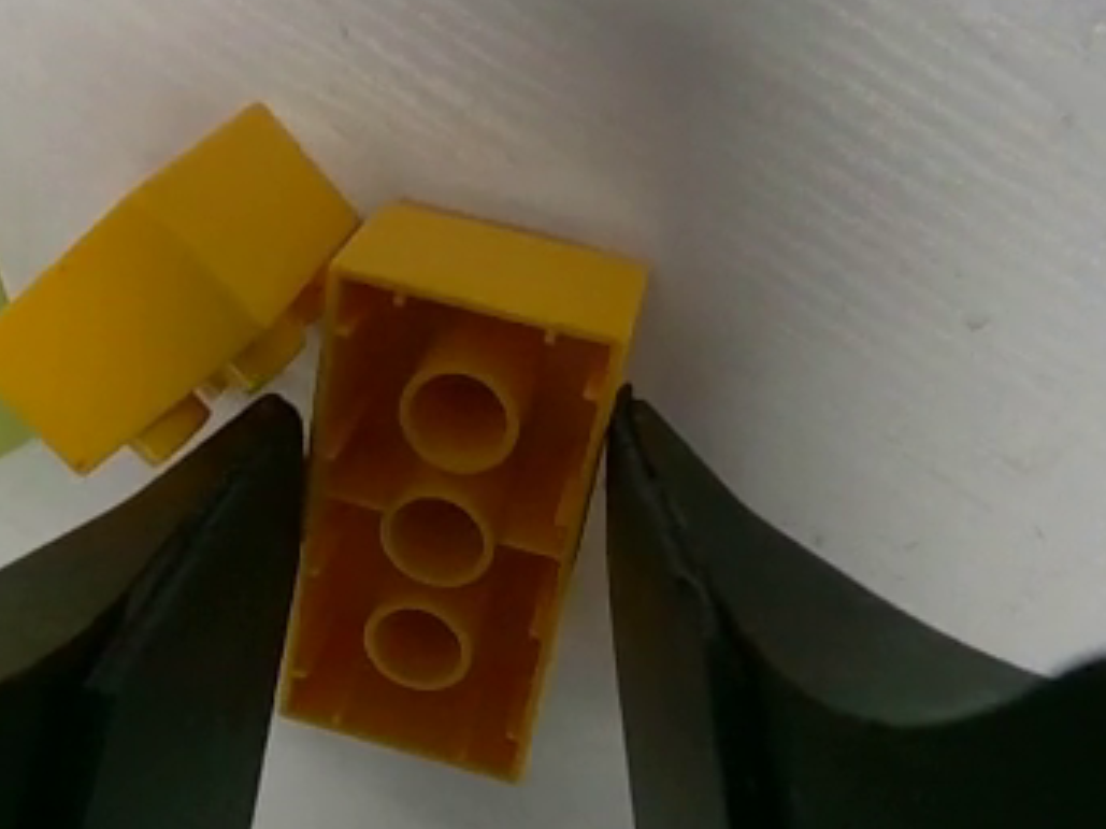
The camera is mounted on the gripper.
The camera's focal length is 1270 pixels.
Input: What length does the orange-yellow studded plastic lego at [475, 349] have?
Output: I'd say 6.4 centimeters.
